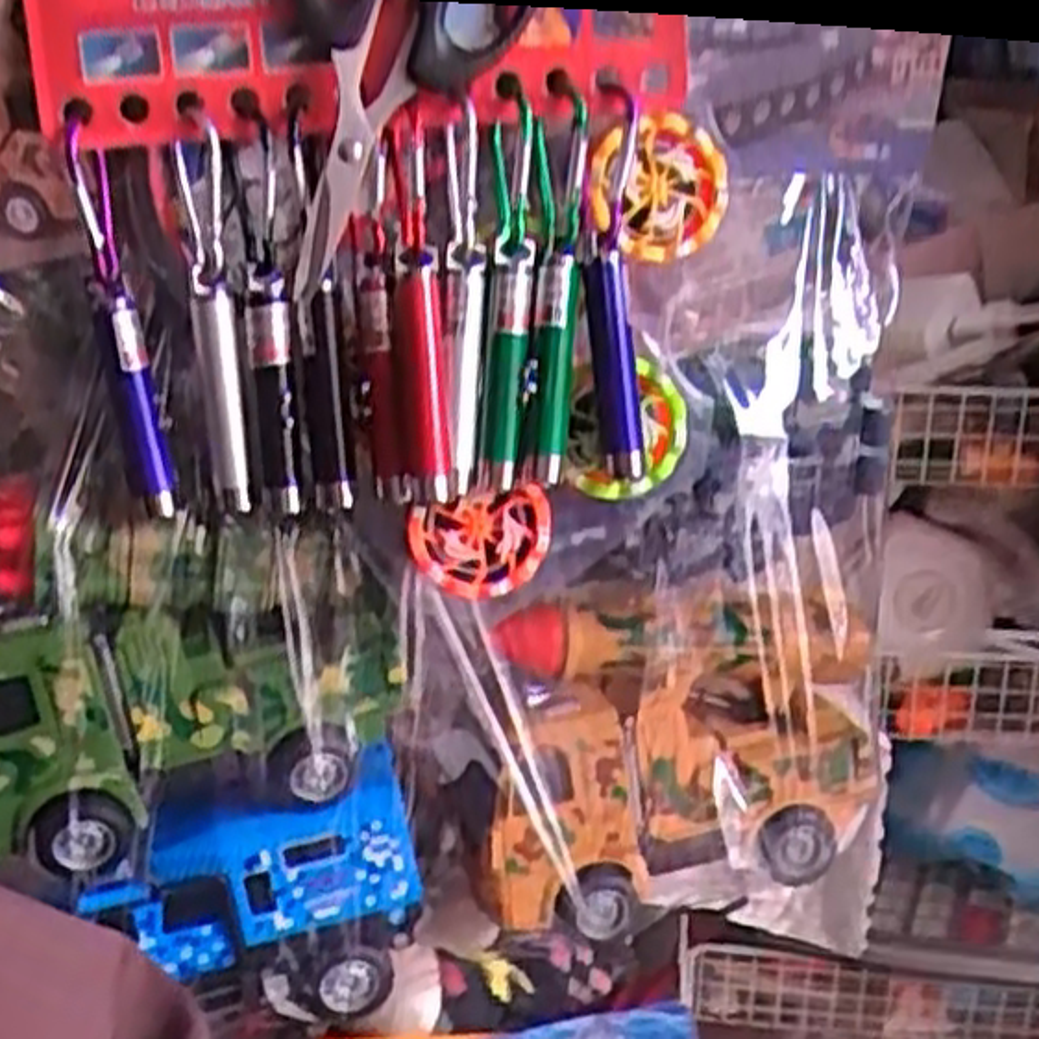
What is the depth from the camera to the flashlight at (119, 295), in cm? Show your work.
Edges: (71, 100), (161, 518)
True size parallel to the image plane ≈ 11.8 cm
Size in pixels = sqrt((161 - 71)^2 + (518 - 100)^2) = 428 px
Focal length ≈ 1280 px
Distance = focal length * true size / size in pixels = 1280 * 11.8 / 428 = 35.3 cm
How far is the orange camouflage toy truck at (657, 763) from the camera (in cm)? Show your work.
Edges: (496, 793), (882, 793)
True size parallel to the image plane ≈ 14.1 cm
Size in pixels = 882 - 496 = 386 px
Distance = focal length * true size / size in pixels = 1280 * 14.1 / 386 = 46.8 cm
